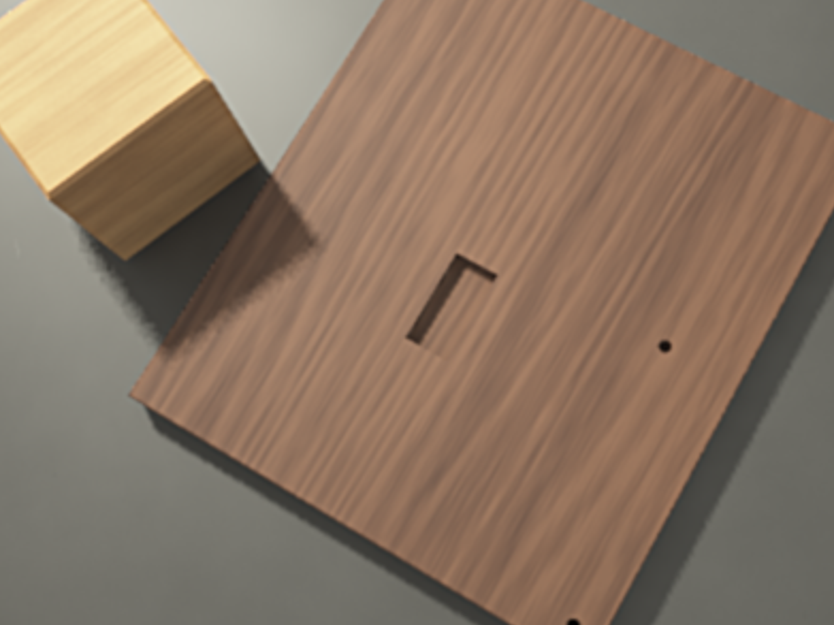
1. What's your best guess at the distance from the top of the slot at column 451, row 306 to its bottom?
0.5 centimetres
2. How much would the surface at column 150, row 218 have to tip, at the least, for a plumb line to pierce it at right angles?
90 deg
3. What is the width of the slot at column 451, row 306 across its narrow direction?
1.5 centimetres
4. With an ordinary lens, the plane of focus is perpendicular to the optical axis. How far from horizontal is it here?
16 deg
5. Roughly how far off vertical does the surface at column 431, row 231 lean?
90 deg
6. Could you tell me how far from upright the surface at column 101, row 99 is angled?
90 deg
